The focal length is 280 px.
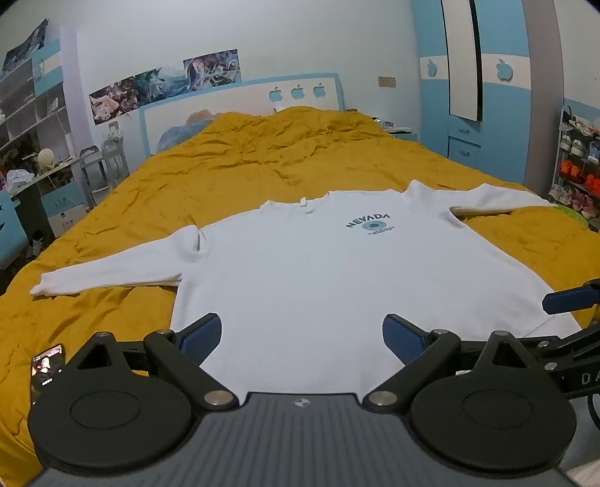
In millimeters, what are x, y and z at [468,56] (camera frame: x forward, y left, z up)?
(1288, -1139, 1328)

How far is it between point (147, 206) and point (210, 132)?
33.97 inches

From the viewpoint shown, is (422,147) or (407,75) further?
(407,75)

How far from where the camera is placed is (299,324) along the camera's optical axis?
30.4 centimetres

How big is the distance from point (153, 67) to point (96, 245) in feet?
5.917

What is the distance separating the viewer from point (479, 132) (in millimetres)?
1501

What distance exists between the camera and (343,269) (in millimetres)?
405

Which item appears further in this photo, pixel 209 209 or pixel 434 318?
pixel 209 209

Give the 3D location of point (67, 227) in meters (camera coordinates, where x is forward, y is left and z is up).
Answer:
(1.576, 1.812, 0.178)

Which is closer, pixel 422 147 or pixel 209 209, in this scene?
pixel 209 209

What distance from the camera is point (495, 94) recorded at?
1219 millimetres

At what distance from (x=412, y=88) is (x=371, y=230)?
2172 millimetres

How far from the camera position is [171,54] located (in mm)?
1550

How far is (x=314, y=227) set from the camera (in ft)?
1.824

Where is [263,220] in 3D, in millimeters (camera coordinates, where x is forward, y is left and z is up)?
(613, 85, 67)

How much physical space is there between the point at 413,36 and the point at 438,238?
2355 millimetres

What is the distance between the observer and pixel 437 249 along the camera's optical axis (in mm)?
411

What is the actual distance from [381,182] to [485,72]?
1446mm

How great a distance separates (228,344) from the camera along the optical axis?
0.285 m

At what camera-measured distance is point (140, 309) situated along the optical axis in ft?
1.230

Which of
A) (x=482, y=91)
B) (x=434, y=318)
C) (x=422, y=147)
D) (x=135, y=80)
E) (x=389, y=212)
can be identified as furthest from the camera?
(x=135, y=80)

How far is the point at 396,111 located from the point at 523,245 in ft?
6.867

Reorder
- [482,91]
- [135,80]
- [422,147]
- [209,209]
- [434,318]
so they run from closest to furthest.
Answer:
1. [434,318]
2. [209,209]
3. [422,147]
4. [482,91]
5. [135,80]
